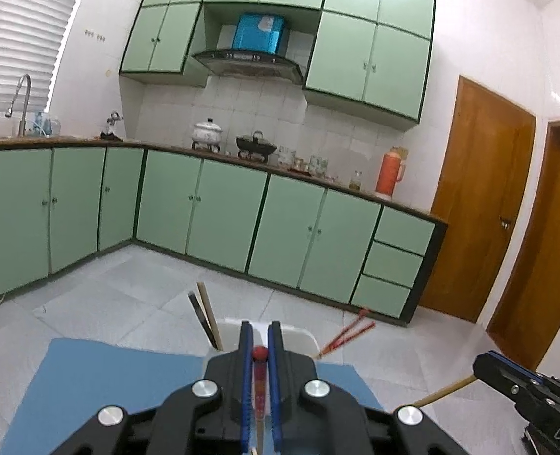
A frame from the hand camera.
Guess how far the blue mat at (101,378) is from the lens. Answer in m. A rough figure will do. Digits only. 0.4
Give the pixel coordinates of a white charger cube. No white charger cube in this image.
